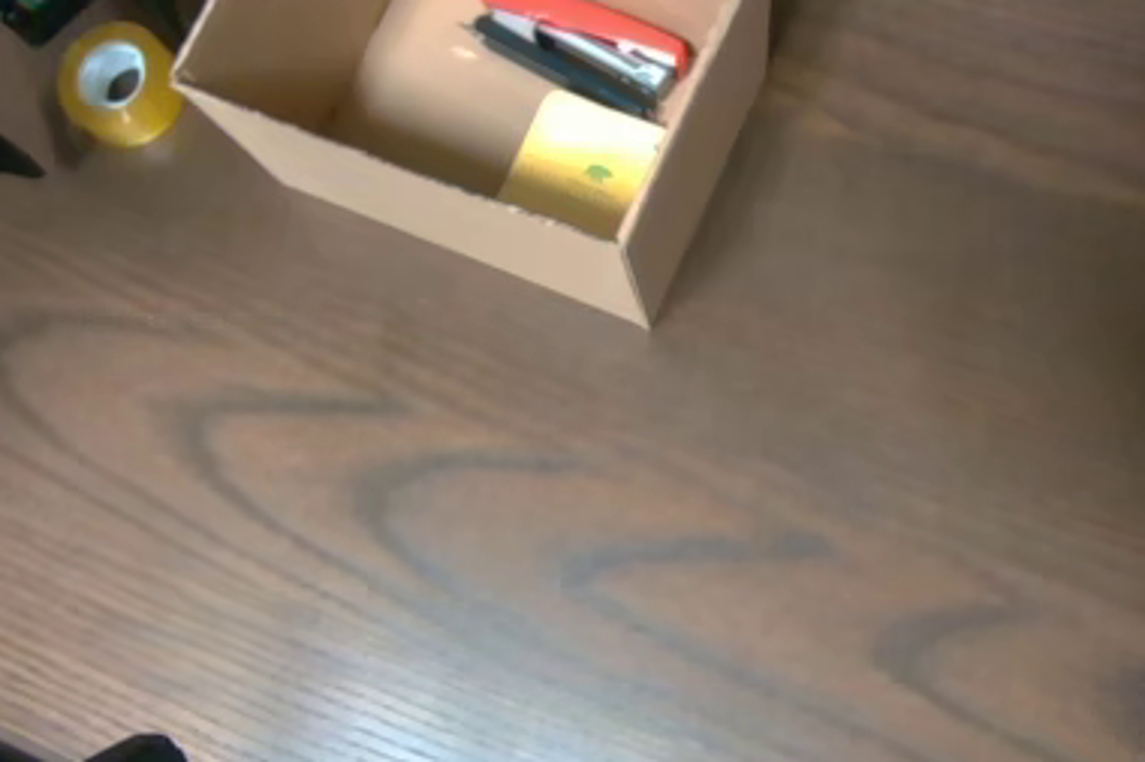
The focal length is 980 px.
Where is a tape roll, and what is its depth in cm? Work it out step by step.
Pixel: (119, 94)
Edge pixels: (76, 41), (165, 130)
Apparent size = √((165 − 76)² + (130 − 41)²) = 126 px
Actual size ≈ 5.9 cm
Depth = focal length × actual size / apparent size = 980 × 5.9 / 126 = 45.9 cm
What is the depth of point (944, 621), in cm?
40.2
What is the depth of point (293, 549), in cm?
43.4
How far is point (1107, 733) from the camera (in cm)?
38.9
